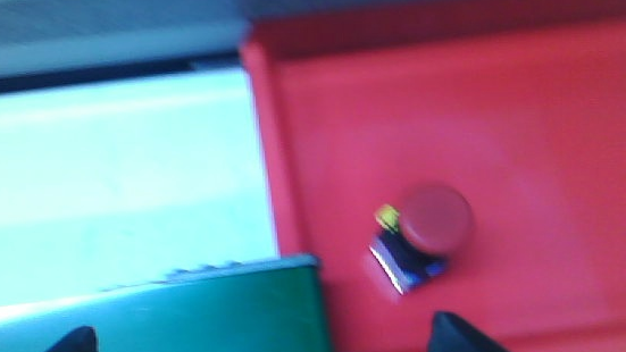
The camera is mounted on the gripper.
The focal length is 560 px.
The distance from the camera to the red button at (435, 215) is 28.9 centimetres.
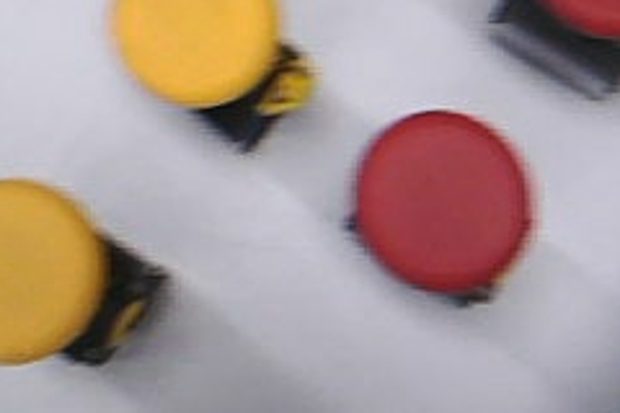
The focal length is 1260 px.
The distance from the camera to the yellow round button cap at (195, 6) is 27.6 centimetres.
